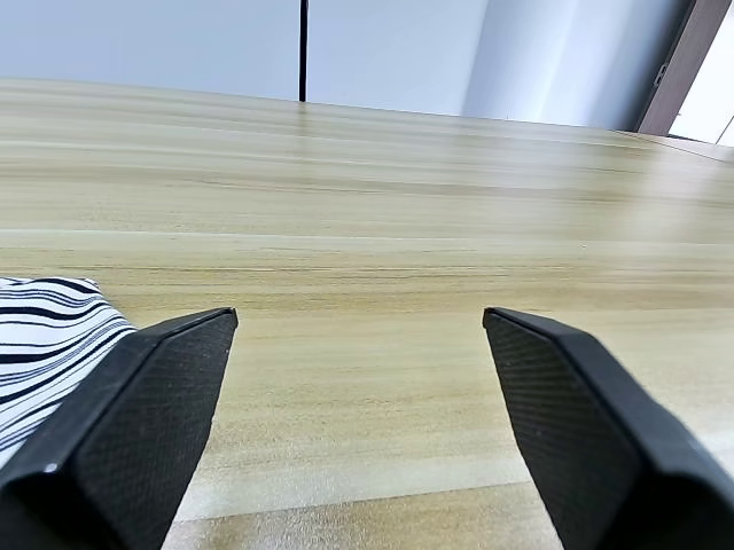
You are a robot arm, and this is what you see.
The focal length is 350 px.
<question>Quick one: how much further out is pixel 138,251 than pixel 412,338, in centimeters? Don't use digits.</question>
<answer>Four centimetres</answer>
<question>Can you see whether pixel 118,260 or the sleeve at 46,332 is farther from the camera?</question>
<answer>Pixel 118,260</answer>
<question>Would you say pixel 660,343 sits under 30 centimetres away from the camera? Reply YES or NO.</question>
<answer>YES</answer>
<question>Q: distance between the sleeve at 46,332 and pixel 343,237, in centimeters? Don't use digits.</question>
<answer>Sixteen centimetres</answer>
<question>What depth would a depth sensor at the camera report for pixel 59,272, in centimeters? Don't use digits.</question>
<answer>Seventeen centimetres</answer>
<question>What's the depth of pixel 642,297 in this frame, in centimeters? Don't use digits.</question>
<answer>Twenty-one centimetres</answer>
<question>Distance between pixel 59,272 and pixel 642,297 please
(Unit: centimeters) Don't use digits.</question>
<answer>Thirty-two centimetres</answer>
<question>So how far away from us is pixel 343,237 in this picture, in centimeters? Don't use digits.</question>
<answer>Twenty-three centimetres</answer>
